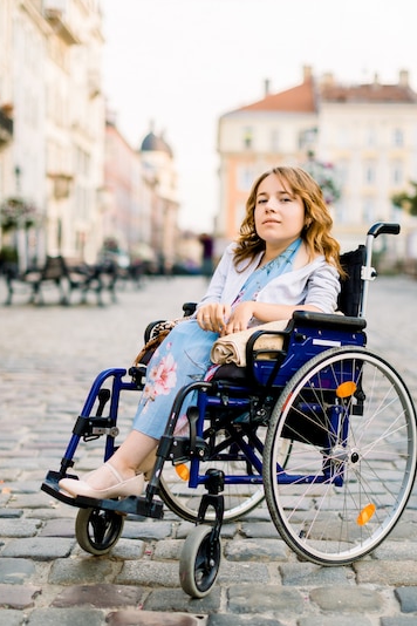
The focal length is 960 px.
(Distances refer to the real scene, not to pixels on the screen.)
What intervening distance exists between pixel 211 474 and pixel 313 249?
969 mm

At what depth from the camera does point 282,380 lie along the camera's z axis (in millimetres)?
3235

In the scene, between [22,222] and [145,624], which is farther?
[22,222]

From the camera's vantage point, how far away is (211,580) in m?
3.01

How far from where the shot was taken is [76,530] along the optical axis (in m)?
3.30

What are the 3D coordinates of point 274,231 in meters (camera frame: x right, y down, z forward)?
(0.24, -0.30, 3.53)

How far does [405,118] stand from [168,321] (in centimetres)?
7914

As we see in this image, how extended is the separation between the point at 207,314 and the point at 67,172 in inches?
1996

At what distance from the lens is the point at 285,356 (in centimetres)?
319

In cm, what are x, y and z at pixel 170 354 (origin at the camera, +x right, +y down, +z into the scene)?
(-13, 14, 326)

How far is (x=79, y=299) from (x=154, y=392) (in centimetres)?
2018

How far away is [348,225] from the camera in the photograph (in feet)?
259

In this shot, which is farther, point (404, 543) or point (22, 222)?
point (22, 222)

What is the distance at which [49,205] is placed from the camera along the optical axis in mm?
51522

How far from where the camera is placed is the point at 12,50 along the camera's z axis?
1626 inches

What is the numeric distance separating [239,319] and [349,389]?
463 mm

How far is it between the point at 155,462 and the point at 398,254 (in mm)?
75770

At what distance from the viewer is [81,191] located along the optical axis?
6029 cm

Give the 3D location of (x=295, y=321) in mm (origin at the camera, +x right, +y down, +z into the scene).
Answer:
(290, 29, 3196)

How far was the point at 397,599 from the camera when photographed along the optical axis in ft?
9.92

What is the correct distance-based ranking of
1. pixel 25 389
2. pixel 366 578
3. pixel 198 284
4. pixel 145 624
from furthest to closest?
1. pixel 198 284
2. pixel 25 389
3. pixel 366 578
4. pixel 145 624

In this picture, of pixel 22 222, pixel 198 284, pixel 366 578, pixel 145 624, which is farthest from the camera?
pixel 198 284

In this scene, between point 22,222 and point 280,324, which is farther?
point 22,222
